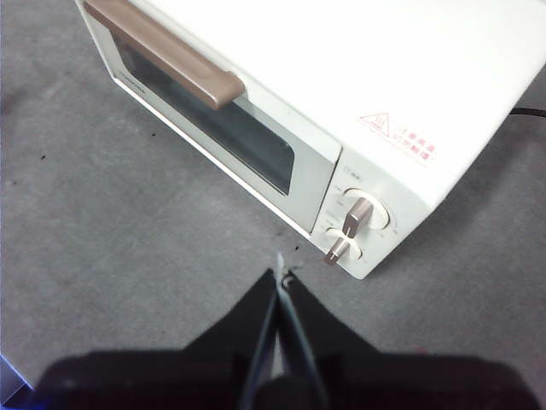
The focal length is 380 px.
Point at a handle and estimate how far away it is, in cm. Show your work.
Location: (215, 85)
Opposite edges: (152, 61), (172, 34)
Apparent size = √((172 − 152)² + (61 − 34)²) = 34 px
Actual size ≈ 2.4 cm
Distance = focal length × actual size ÷ apparent size = 380 × 2.4 ÷ 34 = 26.8 cm
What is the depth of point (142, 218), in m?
0.415
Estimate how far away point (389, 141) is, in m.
0.229
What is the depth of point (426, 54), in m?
0.260
